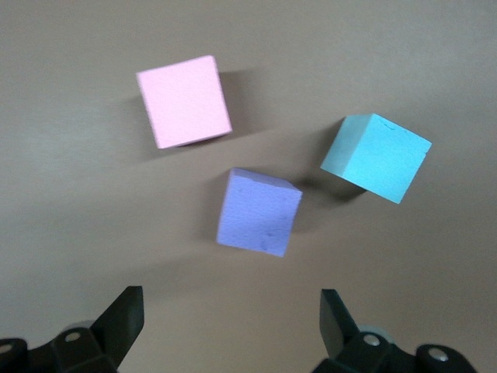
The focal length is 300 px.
The width of the pink block located at <182, 93> is 2.3 in.
The real-world width of the light blue block located at <373, 153> is close to 3.1 in.
The camera is separated from the light blue block located at <373, 153> by 9.9 in.
